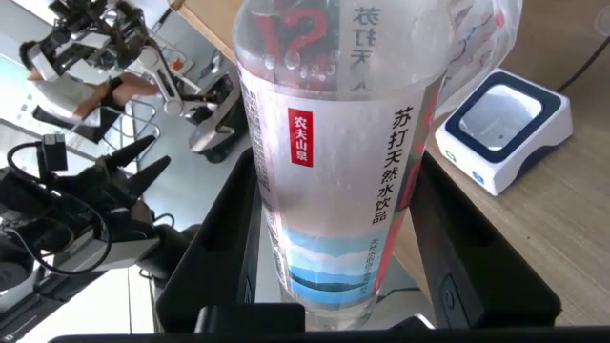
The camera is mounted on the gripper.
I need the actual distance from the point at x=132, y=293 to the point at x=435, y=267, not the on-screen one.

260.7 centimetres or so.

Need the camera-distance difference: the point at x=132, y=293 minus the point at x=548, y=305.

Roughly 214.3 centimetres.

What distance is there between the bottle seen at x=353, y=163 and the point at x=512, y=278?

I get 4.4 centimetres.

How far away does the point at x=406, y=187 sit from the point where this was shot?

Approximately 9.7 centimetres.

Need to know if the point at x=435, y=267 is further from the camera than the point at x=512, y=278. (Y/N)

Y.

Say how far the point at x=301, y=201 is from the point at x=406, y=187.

About 3.3 centimetres.

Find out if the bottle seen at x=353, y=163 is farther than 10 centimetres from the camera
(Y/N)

N.

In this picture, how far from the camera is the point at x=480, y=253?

It's roughly 7.5 centimetres from the lens.

